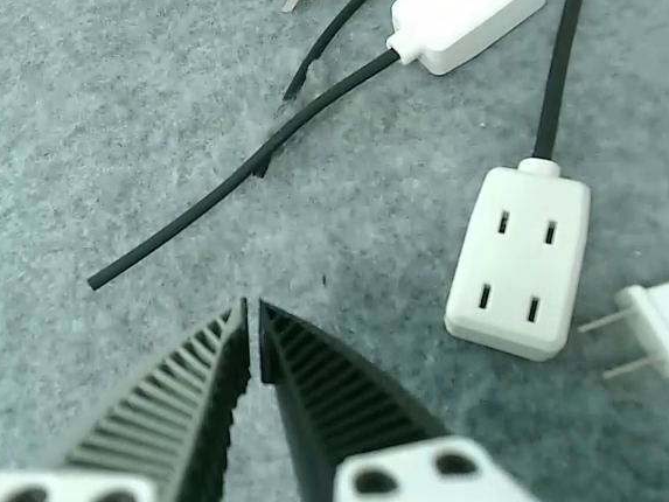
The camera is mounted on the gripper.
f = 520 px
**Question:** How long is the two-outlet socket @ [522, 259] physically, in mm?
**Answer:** around 57 millimeters

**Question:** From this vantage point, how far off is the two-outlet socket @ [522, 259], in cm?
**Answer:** around 14.0 centimeters

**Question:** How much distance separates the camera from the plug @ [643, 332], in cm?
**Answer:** around 13.8 centimeters

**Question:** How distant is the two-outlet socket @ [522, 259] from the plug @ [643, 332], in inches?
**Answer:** around 1.4 inches

